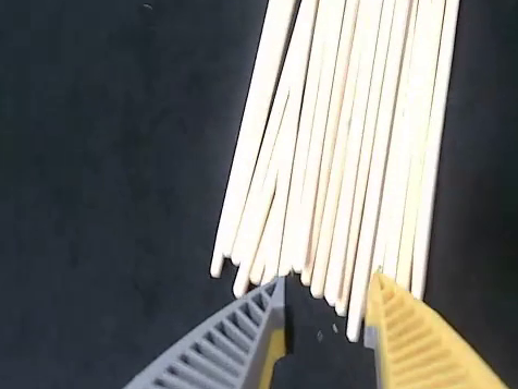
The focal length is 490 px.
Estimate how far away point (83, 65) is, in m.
0.258
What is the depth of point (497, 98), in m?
0.205
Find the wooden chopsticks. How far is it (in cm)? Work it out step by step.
Location: (348, 123)
Edge pixels: (241, 129), (438, 154)
Apparent span = sqrt((438 - 241)^2 + (154 - 129)^2) = 199 px
Real span: about 8.9 cm
Distance from the camera = focal length * real span / apparent span = 490 * 8.9 / 199 = 21.9 cm
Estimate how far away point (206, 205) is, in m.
0.235
